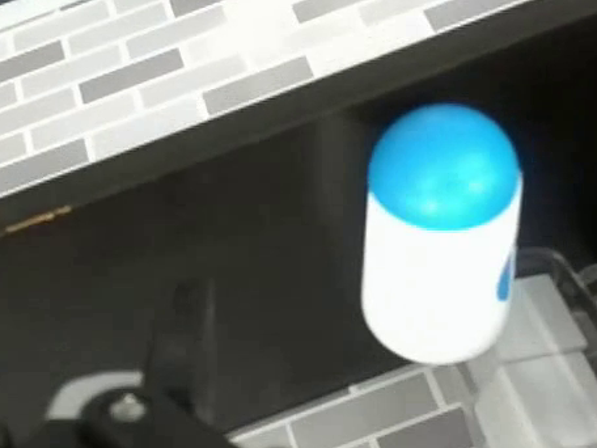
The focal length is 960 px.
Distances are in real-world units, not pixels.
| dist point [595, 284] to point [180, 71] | 7.0 inches |
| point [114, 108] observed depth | 14.5 inches |
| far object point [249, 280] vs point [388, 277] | point [249, 280] |
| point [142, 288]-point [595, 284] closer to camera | point [142, 288] |
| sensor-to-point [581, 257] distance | 10.5 inches |
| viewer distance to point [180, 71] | 14.6 inches |
